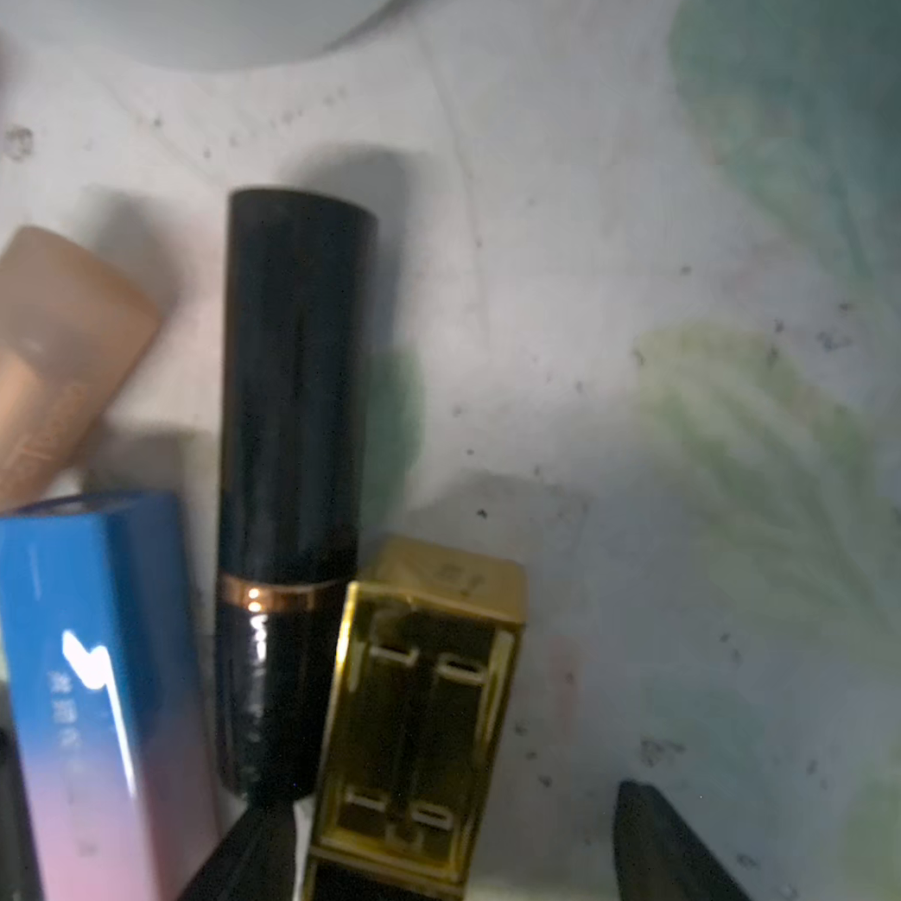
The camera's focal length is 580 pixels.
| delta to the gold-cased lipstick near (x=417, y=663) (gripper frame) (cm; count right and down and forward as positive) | (-0.4, -3.2, -0.2) |
